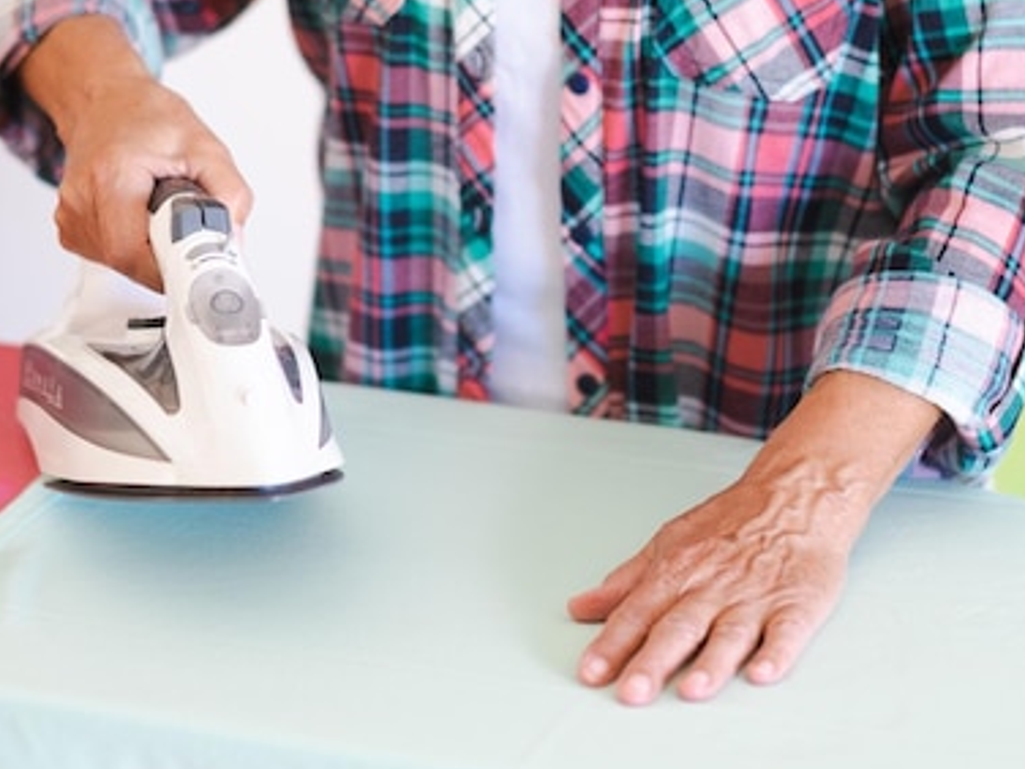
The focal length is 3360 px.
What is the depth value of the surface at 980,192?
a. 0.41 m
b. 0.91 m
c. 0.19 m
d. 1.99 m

d

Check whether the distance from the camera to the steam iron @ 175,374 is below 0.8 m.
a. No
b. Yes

a

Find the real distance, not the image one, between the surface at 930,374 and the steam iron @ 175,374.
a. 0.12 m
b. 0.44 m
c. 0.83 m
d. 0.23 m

b

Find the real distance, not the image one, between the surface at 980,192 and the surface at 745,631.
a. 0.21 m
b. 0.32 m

b

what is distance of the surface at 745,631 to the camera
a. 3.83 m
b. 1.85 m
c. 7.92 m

b

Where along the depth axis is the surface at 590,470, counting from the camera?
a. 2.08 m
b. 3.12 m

a

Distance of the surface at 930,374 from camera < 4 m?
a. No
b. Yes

b

